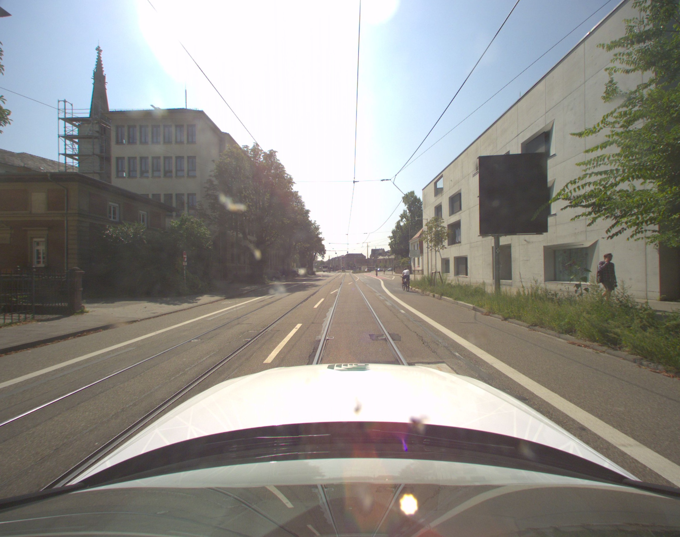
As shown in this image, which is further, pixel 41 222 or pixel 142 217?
pixel 142 217

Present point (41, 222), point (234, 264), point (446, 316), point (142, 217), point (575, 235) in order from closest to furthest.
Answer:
point (446, 316)
point (575, 235)
point (41, 222)
point (142, 217)
point (234, 264)

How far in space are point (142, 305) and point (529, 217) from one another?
1725 cm

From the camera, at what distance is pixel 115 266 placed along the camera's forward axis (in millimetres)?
15910

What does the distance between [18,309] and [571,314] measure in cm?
1523

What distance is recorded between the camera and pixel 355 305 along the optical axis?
1074 cm

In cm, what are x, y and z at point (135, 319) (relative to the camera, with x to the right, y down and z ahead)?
(-757, 188, 921)

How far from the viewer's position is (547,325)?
253 inches

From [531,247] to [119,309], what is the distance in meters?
22.2

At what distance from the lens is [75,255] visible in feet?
52.0

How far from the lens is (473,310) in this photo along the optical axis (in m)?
9.72

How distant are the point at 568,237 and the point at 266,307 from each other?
610 inches

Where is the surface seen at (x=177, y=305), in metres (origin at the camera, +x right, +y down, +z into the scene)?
(-8.18, 1.88, 12.43)

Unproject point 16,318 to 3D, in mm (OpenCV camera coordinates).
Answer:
(-11189, 1722, 8673)

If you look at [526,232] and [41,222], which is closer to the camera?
[526,232]

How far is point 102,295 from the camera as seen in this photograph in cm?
1536

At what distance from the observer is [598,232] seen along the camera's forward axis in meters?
11.7

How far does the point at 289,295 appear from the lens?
15.3m

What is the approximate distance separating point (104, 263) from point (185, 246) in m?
5.22

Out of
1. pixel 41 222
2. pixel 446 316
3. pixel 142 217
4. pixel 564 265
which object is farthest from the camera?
pixel 142 217

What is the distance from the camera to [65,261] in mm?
15757

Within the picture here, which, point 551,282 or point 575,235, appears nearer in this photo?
point 575,235

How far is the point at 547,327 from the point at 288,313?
7424 millimetres
